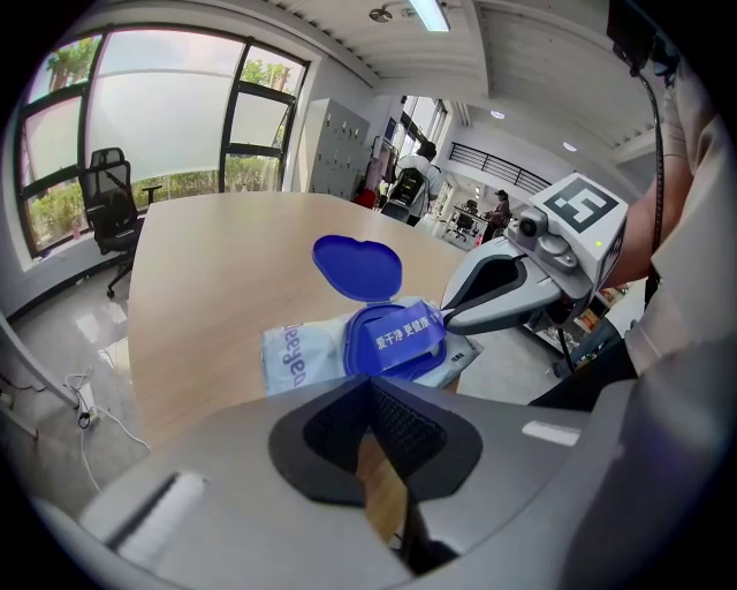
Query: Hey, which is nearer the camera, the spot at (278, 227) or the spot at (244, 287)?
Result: spot at (244, 287)
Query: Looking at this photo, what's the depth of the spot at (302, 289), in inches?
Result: 9.3
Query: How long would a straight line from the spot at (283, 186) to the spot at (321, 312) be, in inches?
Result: 121.6
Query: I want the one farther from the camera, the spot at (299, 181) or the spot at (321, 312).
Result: spot at (299, 181)
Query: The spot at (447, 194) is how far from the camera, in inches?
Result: 178.5
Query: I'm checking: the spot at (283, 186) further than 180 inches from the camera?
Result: no
